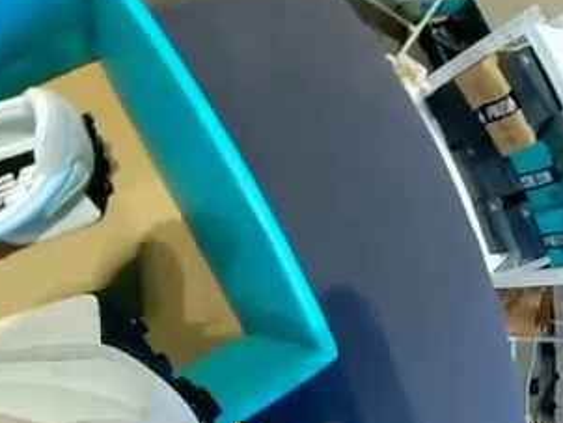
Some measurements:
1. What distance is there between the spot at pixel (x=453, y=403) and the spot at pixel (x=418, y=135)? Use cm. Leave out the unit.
31.7
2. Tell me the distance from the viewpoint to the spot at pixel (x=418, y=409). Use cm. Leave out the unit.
37.5
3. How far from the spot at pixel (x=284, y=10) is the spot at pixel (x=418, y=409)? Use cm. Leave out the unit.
47.1
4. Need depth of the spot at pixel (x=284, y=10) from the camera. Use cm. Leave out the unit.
42.3
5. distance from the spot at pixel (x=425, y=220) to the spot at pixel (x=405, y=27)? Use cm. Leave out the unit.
163.7
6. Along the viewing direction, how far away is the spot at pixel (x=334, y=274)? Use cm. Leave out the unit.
36.5
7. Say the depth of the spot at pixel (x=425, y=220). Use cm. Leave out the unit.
42.4
